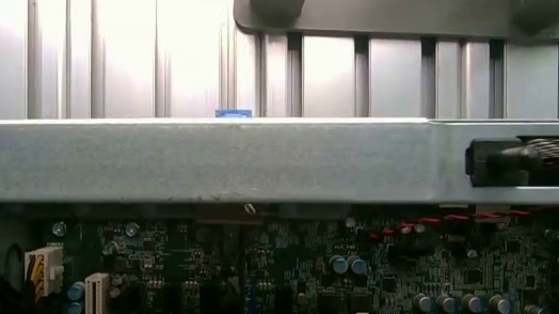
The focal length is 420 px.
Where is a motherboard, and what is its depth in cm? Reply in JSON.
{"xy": [425, 299], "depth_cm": 22.0}
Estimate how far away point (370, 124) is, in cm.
8.1
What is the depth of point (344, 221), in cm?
23.0
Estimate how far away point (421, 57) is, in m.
0.247
